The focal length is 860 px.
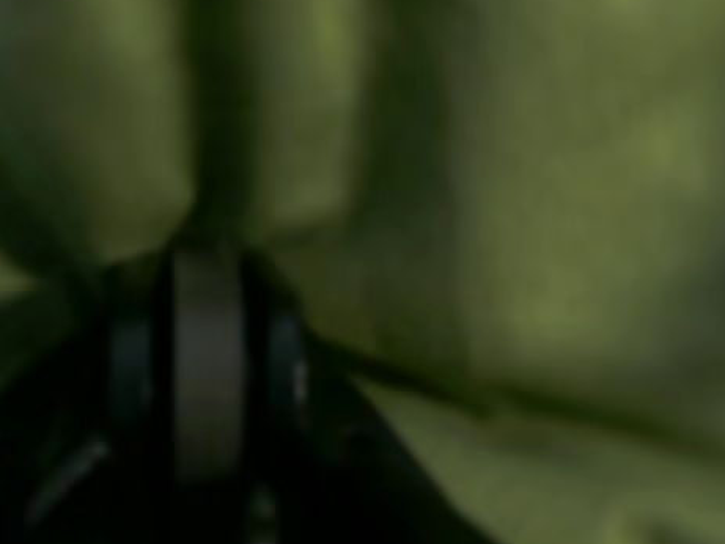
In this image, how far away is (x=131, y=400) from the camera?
87mm

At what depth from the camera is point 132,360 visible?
89mm

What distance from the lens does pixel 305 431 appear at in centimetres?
8.8

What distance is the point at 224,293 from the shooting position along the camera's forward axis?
9.6 centimetres

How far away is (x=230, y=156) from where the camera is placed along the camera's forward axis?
11.8 centimetres
